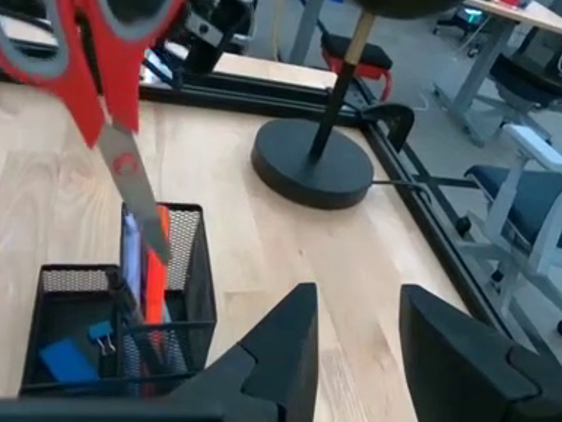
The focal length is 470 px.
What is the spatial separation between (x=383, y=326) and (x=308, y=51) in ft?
8.60

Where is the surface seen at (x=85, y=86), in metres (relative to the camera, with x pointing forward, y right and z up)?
(0.199, -0.080, 0.051)

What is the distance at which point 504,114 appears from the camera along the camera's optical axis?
3.06 m

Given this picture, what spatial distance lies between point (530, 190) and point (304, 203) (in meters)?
1.32

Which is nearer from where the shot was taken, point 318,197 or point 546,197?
point 318,197

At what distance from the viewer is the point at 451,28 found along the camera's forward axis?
4.58m

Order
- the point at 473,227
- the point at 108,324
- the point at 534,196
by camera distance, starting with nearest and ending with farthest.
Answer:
the point at 108,324 < the point at 534,196 < the point at 473,227

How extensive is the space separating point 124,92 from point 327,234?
327 millimetres

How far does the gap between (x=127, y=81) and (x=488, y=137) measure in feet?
9.82

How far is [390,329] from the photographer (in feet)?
1.40

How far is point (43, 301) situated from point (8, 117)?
9.81 inches

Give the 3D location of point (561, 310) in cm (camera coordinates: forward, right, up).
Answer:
(169.8, 105.7, -37.4)

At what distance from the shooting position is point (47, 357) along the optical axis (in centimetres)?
32.3

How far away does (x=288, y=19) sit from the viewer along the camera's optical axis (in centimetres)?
313.7

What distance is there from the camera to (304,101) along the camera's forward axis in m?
0.69

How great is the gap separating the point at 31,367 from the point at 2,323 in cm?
4.9

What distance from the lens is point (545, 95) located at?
2.68m

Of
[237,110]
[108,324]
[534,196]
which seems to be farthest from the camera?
[534,196]

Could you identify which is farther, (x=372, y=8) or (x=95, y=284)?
(x=372, y=8)

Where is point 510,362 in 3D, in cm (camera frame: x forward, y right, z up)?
(6.5, 3.3, -2.2)

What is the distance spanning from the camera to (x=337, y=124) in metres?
0.69

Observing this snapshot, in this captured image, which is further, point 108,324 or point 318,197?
point 318,197

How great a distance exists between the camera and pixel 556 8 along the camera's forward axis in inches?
110.13
